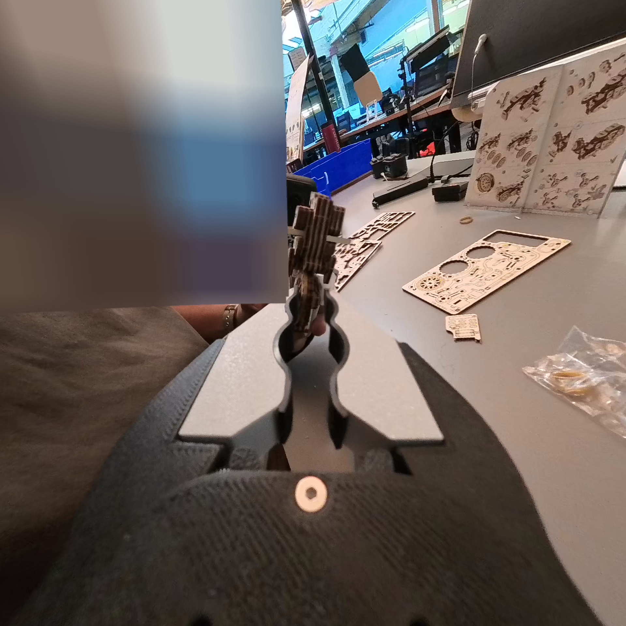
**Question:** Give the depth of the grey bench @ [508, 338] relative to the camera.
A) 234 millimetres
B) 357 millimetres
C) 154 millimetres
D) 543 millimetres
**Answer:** A

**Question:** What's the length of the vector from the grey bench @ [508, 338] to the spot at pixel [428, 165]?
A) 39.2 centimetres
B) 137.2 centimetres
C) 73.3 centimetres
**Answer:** C

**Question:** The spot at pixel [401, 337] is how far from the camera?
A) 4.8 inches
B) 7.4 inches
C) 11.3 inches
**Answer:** C

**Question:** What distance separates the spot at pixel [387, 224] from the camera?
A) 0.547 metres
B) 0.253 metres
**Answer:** A

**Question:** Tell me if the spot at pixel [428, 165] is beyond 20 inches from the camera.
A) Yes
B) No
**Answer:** A

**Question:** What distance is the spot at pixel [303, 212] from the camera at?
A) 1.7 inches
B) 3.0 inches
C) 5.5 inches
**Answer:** C

